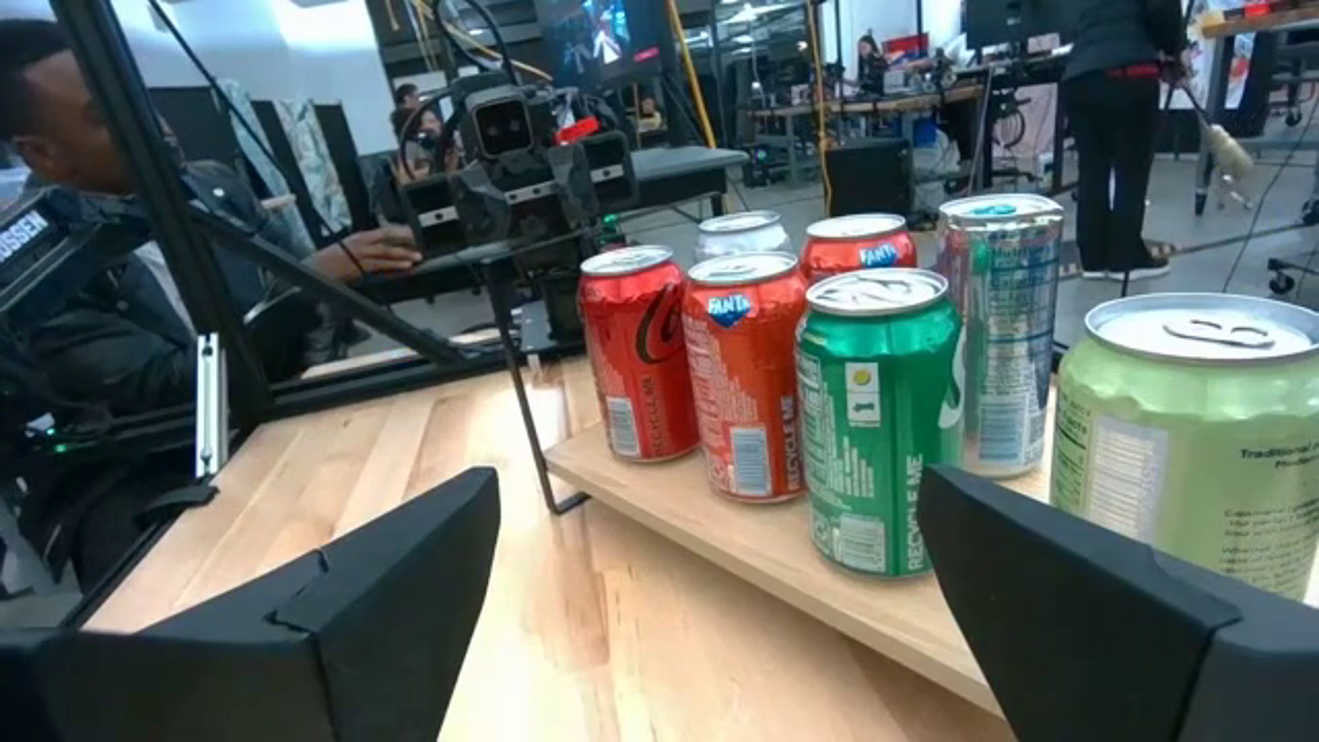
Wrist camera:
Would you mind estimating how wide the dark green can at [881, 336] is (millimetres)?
About 63 millimetres, judging by the image.

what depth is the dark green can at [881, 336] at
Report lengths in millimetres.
Depth: 248 millimetres.

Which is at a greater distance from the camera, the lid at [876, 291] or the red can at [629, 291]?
Farther: the red can

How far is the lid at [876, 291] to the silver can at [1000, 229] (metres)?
It comes to 0.085 metres.

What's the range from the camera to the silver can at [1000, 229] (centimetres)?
I'd estimate 29.7 centimetres.

